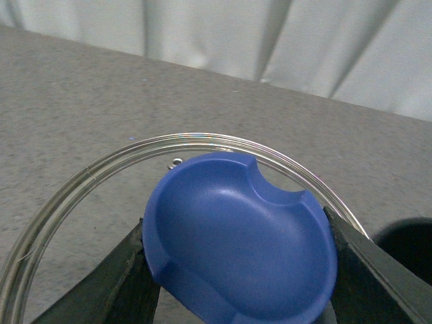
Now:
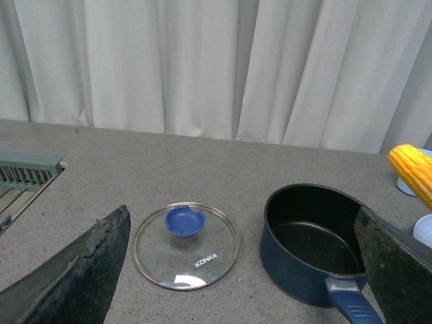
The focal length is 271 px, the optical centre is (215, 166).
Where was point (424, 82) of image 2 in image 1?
out of view
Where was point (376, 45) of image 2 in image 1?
out of view
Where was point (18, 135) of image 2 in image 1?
out of view
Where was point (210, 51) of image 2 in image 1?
out of view
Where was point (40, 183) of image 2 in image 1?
out of view
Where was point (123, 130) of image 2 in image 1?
[75, 43]
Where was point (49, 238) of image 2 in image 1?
out of view
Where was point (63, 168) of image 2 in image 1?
out of view
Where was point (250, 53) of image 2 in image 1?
out of view
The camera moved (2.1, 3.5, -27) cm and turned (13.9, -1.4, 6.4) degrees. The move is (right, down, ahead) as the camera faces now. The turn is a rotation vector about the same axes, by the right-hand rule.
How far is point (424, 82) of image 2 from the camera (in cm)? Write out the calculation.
Match in image 1: out of view, so can't triangulate
Depth by eye ≈ 63.6 cm
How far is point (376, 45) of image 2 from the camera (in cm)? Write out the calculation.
Match in image 1: out of view, so can't triangulate
Depth by eye ≈ 58.6 cm
